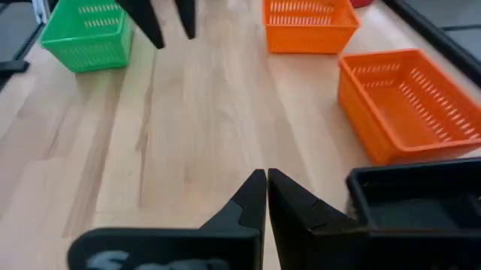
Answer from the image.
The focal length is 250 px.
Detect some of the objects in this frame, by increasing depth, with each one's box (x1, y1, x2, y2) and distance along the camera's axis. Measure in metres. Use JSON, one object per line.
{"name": "black plastic bin", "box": [347, 158, 481, 237], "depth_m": 0.246}
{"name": "orange plastic basket", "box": [338, 50, 481, 165], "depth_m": 0.329}
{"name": "orange plastic basket", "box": [263, 0, 359, 54], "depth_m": 0.369}
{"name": "green plastic basket", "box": [41, 0, 132, 72], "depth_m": 0.440}

